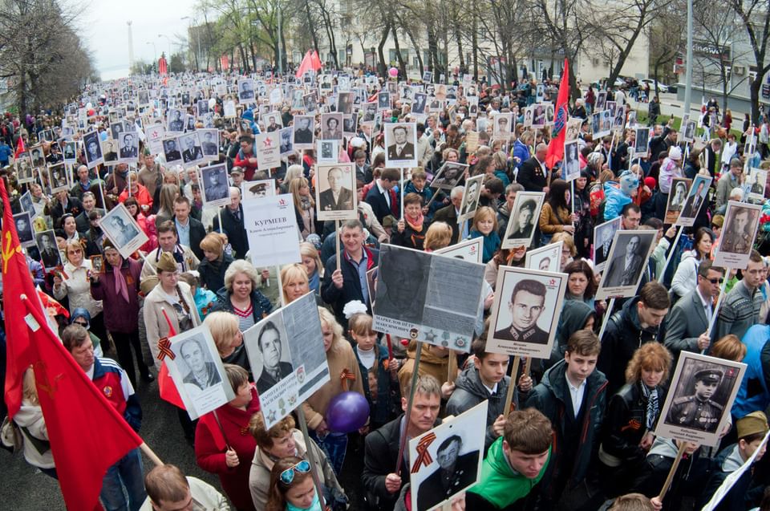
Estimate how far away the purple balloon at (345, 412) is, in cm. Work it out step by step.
Edges: (326, 412), (369, 412)
True size: about 30.9 cm
Size in pixels = 369 - 326 = 43 px
Focal length: about 690 px
Depth = focal length * true size / size in pixels = 690 * 30.9 / 43 = 495.8 cm
